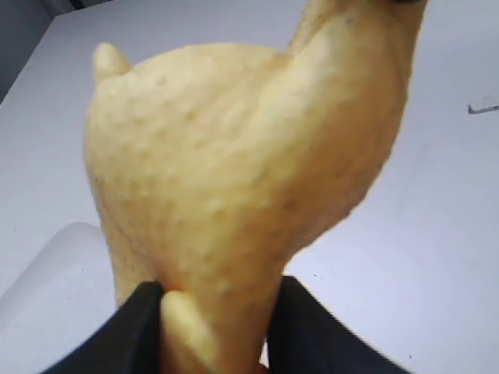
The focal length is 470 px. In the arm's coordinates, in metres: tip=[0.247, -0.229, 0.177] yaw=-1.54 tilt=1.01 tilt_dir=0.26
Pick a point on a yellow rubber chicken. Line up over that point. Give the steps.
Yellow rubber chicken: at (234, 190)
Spot straight below the gripper: (219, 332)
Offset right in the picture ≈ 0.019 m
Offset up in the picture ≈ 0.006 m
Picture right, in the arm's axes = (cos(yaw), sin(yaw)) = (cos(-1.54), sin(-1.54)) = (0.031, -1.000)
Picture up, in the arm's axes = (-sin(yaw), cos(yaw)) = (1.000, 0.031)
Move = offset right × picture right + offset up × picture up = 0.019 × (0.031, -1.000) + 0.006 × (1.000, 0.031) = (0.007, -0.019) m
Goal = tip + move = (0.247, -0.229) + (0.007, -0.019) = (0.254, -0.248) m
Distance to move = √(0.007² + (-0.019)²) = 0.02025 m
Already lined up (within 0.02 m)? 0.02025 ≥ 0.02, so no
